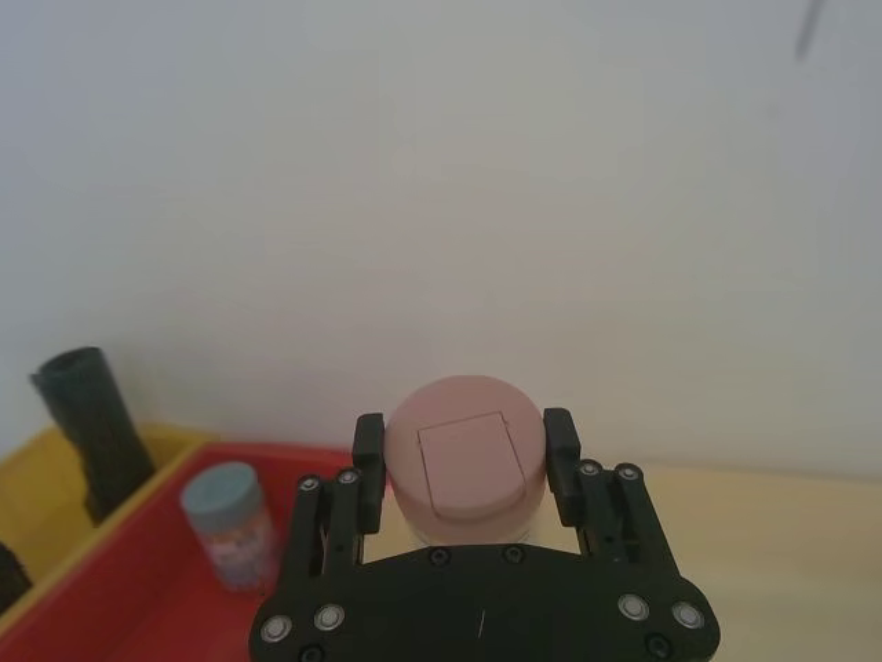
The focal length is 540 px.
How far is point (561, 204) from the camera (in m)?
0.291
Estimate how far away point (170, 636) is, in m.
0.358
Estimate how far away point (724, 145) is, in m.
0.255
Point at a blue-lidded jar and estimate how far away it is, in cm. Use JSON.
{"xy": [222, 502], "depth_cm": 35.3}
